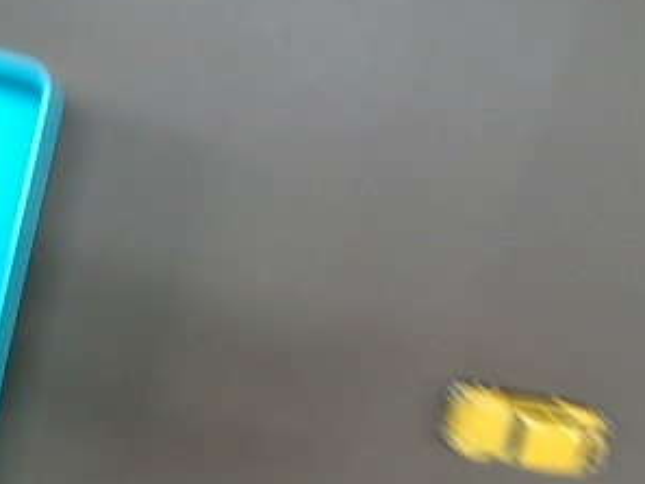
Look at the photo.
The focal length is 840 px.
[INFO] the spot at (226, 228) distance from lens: 56.2cm
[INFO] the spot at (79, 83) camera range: 53.5cm
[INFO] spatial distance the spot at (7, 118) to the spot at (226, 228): 16.2cm
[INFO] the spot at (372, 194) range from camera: 57.1cm
